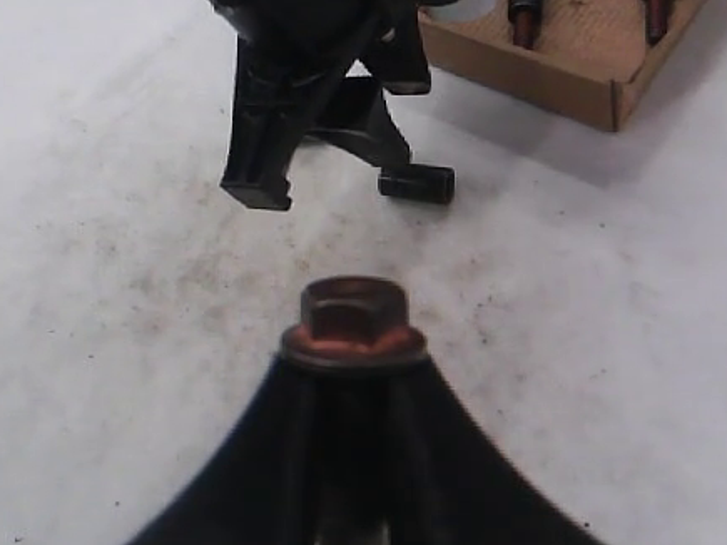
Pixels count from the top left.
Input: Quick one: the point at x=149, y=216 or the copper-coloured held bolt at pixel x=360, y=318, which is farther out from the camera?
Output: the point at x=149, y=216
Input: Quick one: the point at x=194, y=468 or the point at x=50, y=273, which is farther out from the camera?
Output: the point at x=50, y=273
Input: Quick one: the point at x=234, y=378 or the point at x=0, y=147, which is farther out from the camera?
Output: the point at x=0, y=147
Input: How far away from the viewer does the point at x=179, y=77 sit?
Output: 481 millimetres
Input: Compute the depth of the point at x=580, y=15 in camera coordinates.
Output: 424 millimetres
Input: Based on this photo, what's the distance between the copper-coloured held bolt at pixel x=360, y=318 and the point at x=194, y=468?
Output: 282 millimetres
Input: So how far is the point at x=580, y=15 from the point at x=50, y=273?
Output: 312 millimetres
